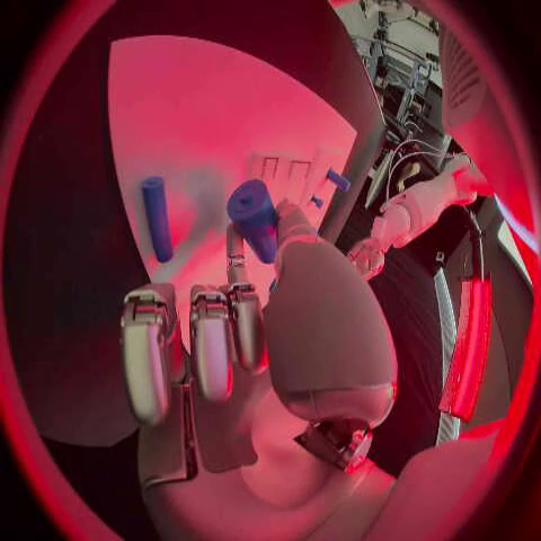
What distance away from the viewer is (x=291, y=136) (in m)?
0.141

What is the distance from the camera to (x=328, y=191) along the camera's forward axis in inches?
11.76

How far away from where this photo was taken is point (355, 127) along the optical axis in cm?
23.4

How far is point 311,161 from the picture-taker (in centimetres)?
19.2

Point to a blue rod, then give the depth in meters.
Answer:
[157, 218], 0.080 meters

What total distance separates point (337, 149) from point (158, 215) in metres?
0.288

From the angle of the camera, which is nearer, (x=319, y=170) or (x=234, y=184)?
(x=234, y=184)

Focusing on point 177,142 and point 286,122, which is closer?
point 177,142

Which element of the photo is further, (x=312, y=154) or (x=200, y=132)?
(x=312, y=154)

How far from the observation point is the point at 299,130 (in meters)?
0.142

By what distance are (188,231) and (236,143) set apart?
7.1cm

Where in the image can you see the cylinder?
[254,218]

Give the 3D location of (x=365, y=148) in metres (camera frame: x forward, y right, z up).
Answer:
(0.343, 0.291, 0.288)

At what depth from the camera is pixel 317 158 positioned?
0.647 feet

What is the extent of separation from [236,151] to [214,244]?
0.250 feet

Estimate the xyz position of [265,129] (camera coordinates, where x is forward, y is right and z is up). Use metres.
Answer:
(0.115, -0.002, 0.101)

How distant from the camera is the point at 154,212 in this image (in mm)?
78

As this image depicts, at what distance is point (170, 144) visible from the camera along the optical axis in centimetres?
7.3

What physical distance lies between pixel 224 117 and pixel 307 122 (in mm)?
106
